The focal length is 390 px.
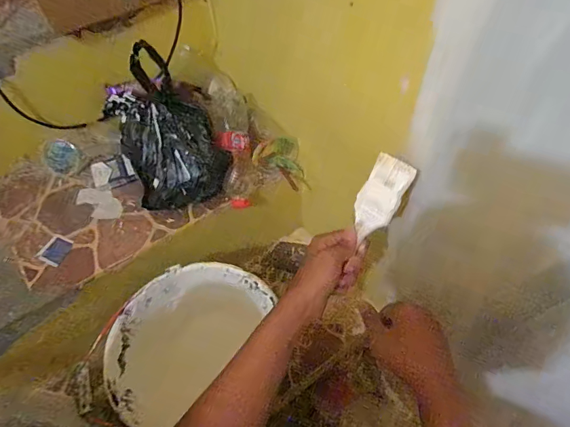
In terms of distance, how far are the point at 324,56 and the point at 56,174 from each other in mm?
629

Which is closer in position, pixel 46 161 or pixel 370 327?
pixel 370 327

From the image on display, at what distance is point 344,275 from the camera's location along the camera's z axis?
0.49 meters

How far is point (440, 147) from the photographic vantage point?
17.15 inches

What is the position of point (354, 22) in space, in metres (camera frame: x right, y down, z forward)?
(0.168, -0.456, 0.909)

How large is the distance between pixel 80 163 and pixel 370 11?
707 mm

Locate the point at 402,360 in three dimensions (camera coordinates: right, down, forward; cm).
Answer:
(13.9, 17.3, 44.6)

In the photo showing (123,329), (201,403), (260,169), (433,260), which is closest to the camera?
(201,403)

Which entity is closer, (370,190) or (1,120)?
(370,190)

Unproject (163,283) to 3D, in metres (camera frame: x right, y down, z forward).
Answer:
(-0.207, 0.122, 0.698)

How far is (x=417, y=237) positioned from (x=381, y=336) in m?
0.17

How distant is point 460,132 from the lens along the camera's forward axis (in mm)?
402

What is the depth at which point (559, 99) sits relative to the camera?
29.6cm

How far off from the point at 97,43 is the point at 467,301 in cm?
74.2

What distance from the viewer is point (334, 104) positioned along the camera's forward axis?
38.23 inches

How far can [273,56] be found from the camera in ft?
3.02

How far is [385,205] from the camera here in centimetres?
46.3

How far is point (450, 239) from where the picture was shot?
0.51 m

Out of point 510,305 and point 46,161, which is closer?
point 510,305

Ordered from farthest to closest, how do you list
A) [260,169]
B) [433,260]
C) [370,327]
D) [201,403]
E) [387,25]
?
1. [387,25]
2. [260,169]
3. [433,260]
4. [370,327]
5. [201,403]

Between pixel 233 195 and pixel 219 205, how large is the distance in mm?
31

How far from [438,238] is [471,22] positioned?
0.30 metres

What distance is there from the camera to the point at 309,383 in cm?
45.7
